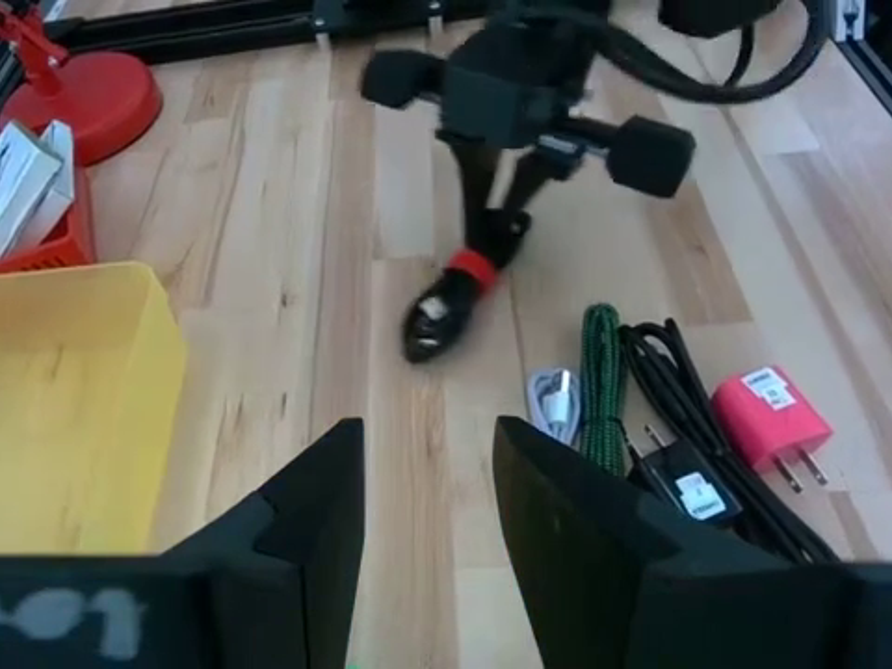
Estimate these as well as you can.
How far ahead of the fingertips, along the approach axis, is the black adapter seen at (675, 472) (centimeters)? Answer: 13.7 centimeters
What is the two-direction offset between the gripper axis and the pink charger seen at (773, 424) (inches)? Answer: 6.7 inches to the right, 2.9 inches down
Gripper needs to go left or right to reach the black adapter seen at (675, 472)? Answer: Right
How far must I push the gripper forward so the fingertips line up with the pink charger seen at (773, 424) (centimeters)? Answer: 14.8 centimeters
